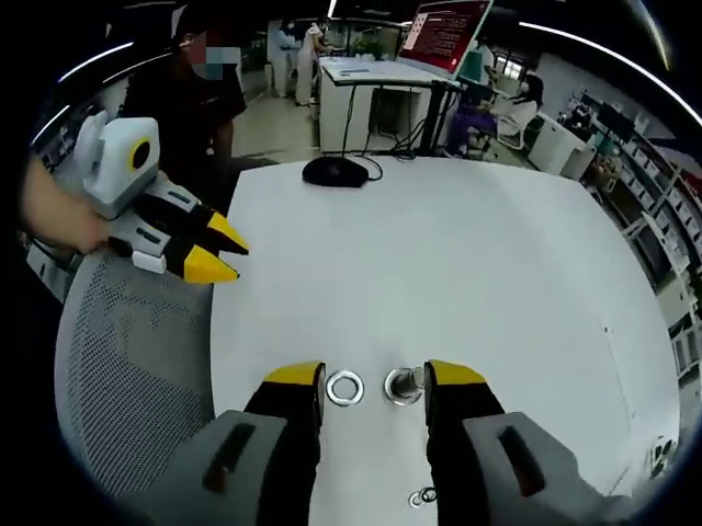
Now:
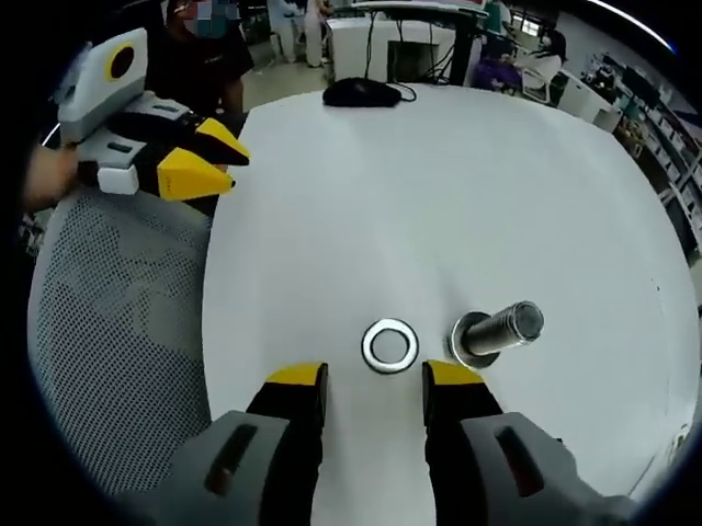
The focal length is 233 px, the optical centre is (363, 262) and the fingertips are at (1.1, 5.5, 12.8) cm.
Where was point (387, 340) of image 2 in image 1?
[343, 384]
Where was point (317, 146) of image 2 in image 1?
[297, 226]
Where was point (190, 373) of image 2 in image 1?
[195, 407]
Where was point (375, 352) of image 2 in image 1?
[335, 391]
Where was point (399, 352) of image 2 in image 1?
[352, 391]
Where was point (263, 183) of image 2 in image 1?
[255, 258]
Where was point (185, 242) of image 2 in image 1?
[192, 301]
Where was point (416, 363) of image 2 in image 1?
[364, 400]
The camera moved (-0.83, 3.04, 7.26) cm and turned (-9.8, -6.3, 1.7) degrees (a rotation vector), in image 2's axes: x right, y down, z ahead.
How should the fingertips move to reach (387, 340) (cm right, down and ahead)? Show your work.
Same point in image 1: (343, 384)
Lens distortion: too large to triangulate
Estimated depth ≈ 14.1 cm
Right of the camera ≈ 1.5 cm
Down from the camera ≈ 5.0 cm
Offset = (right, down, depth) - fingertips = (1.5, 5.0, 14.1) - (1.1, 5.5, 12.8) = (0.4, -0.5, 1.3) cm
Is that point where the fingertips would close? maybe
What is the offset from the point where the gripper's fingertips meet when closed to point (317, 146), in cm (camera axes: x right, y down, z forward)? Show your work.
Same point in image 1: (297, 226)
Lens distortion: too large to triangulate
Estimated depth ≈ 23.4 cm
Right of the camera ≈ -5.2 cm
Down from the camera ≈ -13.0 cm
Offset = (right, down, depth) - fingertips = (-5.2, -13.0, 23.4) - (1.1, 5.5, 12.8) = (-6.3, -18.5, 10.6) cm
Is that point where the fingertips would close? no
